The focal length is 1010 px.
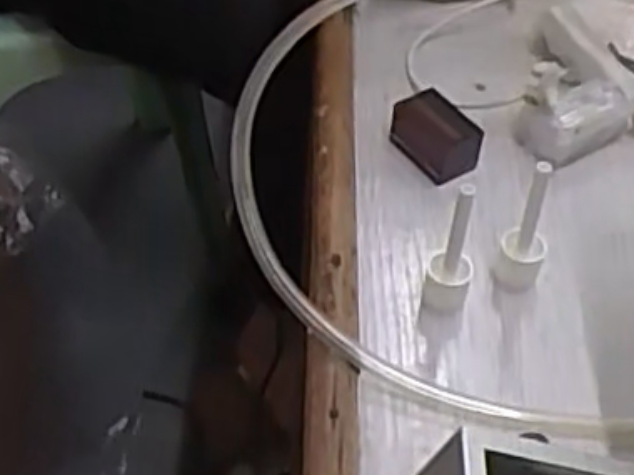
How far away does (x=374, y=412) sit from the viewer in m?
0.393

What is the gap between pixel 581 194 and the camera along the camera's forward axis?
18.48 inches

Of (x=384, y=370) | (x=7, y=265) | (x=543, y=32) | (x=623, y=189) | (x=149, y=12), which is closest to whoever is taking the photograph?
(x=384, y=370)

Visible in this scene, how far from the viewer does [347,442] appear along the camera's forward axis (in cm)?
36.9

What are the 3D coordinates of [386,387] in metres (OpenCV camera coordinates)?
(0.027, 0.058, 0.392)

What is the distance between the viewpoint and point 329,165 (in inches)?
18.26

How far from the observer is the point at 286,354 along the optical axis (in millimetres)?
1023

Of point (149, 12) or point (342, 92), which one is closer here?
point (342, 92)

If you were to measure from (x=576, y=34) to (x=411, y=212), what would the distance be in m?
0.134

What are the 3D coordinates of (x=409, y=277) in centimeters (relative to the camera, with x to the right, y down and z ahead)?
(3.9, 1.7, 42.7)

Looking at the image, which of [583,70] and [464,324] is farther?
[583,70]

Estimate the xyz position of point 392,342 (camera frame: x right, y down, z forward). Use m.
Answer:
(0.031, 0.043, 0.409)

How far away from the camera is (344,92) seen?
19.77 inches

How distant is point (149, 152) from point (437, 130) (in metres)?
1.046

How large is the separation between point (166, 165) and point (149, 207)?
7.5cm

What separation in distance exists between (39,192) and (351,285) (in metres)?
0.462

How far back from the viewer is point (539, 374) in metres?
0.401

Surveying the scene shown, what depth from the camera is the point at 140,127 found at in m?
1.483

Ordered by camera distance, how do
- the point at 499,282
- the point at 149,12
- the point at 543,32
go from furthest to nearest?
the point at 149,12 > the point at 543,32 > the point at 499,282

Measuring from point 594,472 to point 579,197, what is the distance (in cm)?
21.0

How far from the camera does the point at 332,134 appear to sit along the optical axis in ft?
1.570
